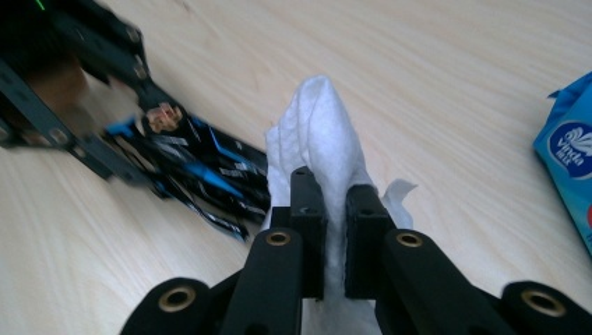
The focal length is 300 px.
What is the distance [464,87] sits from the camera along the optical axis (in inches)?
9.66

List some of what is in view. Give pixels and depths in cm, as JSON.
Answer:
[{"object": "white wipe", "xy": [317, 133], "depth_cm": 8.7}]

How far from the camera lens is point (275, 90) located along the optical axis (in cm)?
25.1

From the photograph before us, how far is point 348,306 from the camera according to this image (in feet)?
0.267

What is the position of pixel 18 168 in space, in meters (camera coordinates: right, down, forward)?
(-0.199, 0.001, 0.217)

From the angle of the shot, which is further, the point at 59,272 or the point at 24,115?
the point at 59,272

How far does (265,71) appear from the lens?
0.265m

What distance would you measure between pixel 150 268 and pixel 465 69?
0.927ft

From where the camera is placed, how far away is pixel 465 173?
0.660ft

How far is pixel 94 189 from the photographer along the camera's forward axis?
0.205 metres

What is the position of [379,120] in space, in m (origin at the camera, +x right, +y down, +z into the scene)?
(0.063, -0.035, 0.229)

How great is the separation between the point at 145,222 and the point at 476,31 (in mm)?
327

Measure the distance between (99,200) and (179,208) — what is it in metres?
0.055

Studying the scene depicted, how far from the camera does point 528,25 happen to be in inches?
11.33

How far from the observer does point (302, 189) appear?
0.280 feet

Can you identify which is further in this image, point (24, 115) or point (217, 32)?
point (217, 32)

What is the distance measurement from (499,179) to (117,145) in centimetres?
23.1

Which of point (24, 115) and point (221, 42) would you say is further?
point (221, 42)
